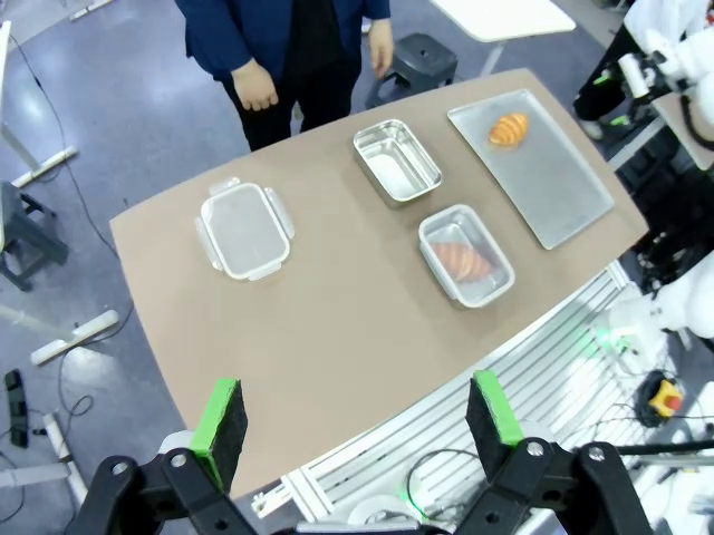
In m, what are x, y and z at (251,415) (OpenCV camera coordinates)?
(-0.180, 0.243, 0.649)

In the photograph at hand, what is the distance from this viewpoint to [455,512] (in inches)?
28.74

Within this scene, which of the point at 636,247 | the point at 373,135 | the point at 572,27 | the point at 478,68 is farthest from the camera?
the point at 478,68

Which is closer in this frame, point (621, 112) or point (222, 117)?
point (222, 117)

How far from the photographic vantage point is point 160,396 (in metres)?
1.45

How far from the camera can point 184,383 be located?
2.133 feet

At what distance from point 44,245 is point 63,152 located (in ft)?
2.09

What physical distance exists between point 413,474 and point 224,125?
71.72 inches

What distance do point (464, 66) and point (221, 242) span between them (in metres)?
2.16

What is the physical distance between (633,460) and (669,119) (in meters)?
1.46

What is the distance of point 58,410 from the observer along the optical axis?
134.6 cm

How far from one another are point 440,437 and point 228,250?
0.58m

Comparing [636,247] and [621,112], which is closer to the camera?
[636,247]

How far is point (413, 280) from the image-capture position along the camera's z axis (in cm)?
76.9

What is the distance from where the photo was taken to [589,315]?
0.95m

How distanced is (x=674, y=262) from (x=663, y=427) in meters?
1.49

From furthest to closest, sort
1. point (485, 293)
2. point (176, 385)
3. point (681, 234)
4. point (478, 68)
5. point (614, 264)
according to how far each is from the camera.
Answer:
point (478, 68) > point (681, 234) > point (614, 264) > point (485, 293) > point (176, 385)

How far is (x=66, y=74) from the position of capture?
1941 millimetres

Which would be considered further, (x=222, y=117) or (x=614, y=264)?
(x=222, y=117)

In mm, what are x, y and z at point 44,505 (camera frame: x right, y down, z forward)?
(-1388, 1030, 1177)

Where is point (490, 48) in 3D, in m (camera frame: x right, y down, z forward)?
(0.910, -1.535, 2.360)

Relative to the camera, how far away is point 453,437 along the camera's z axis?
80.7 centimetres

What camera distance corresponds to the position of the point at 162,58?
2.04 metres
